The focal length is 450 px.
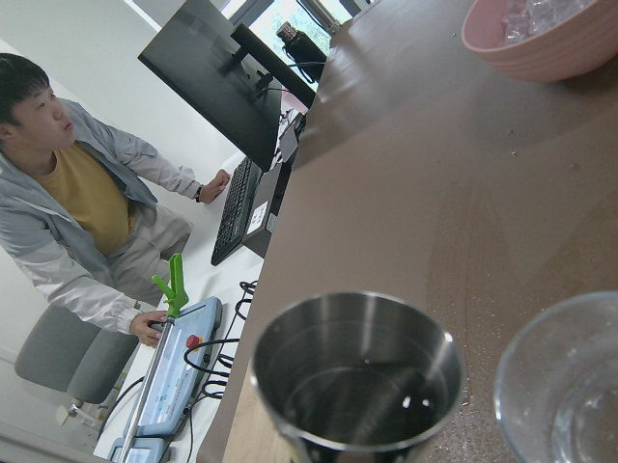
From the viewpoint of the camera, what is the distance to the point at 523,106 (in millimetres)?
512

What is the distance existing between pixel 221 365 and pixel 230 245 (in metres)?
0.422

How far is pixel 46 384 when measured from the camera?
197.9cm

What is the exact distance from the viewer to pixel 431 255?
0.487m

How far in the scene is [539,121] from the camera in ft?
1.575

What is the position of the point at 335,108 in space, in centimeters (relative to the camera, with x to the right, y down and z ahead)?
(5.4, -26.1, 93.3)

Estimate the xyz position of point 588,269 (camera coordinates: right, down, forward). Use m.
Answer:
(0.218, 0.028, 0.350)

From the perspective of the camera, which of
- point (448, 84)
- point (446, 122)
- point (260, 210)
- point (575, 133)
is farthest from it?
point (260, 210)

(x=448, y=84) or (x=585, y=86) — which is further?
(x=448, y=84)

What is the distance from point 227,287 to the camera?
105.2 centimetres

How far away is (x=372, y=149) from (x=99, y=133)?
1.043 m

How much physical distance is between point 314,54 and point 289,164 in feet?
1.113

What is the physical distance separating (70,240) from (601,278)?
4.744 feet

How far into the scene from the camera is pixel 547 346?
164 mm

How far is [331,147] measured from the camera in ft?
2.737

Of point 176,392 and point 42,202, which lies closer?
point 176,392

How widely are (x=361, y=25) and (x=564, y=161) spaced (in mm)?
840

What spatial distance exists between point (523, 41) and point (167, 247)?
1559 mm

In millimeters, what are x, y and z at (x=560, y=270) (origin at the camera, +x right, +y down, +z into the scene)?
(206, 30, 367)

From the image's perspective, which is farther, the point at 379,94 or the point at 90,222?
the point at 90,222

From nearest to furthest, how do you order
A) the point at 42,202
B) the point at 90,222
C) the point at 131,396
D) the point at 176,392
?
the point at 176,392 → the point at 131,396 → the point at 42,202 → the point at 90,222

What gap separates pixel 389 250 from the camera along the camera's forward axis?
542mm

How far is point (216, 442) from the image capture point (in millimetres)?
565
